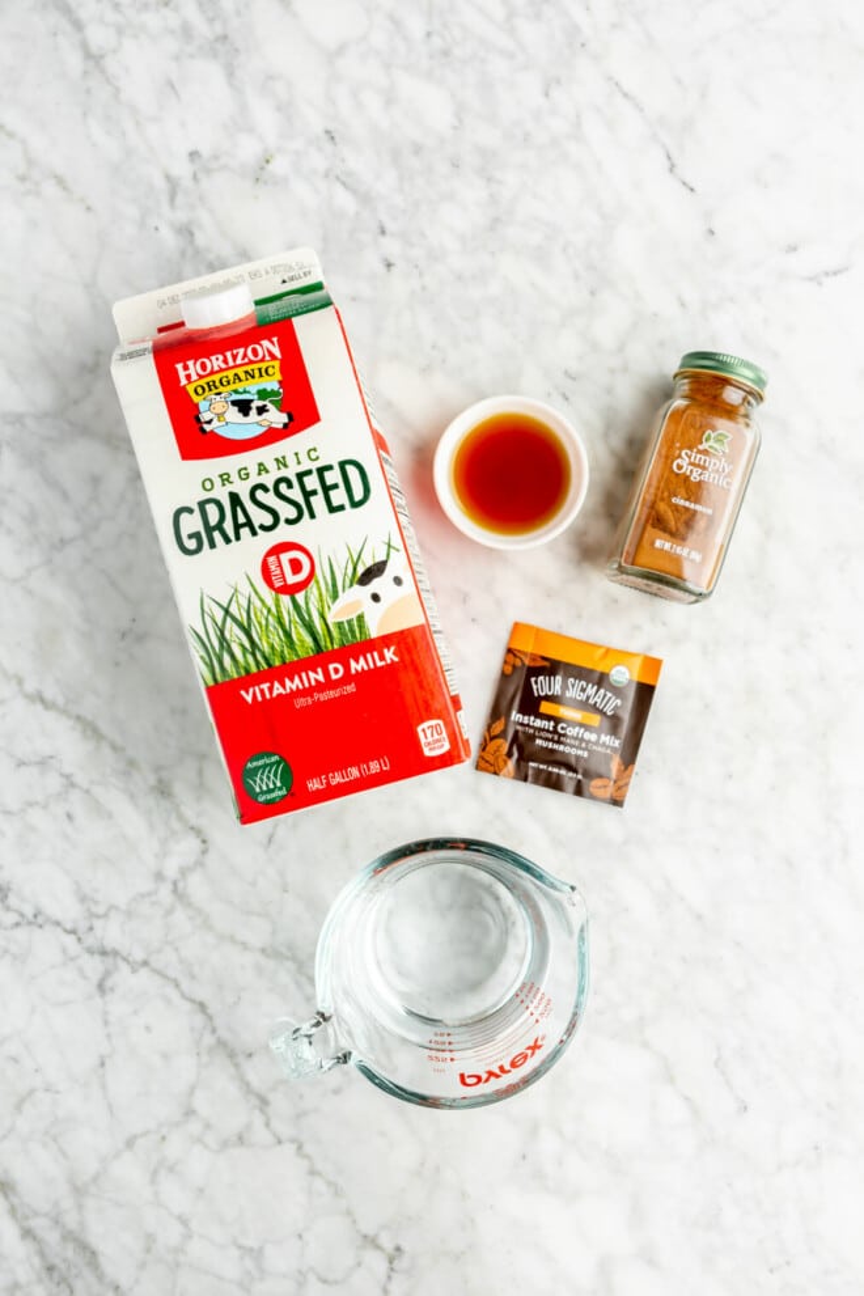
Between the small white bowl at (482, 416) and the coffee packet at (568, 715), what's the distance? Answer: 14.8 cm.
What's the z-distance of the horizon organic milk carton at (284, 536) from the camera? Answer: 57.7 cm.
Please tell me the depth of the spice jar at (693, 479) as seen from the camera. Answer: 62.1 cm.
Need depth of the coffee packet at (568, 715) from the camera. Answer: 66.2 cm.
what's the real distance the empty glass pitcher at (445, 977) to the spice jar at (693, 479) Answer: 25.6 cm.
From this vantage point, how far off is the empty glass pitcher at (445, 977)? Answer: 64.8 cm.
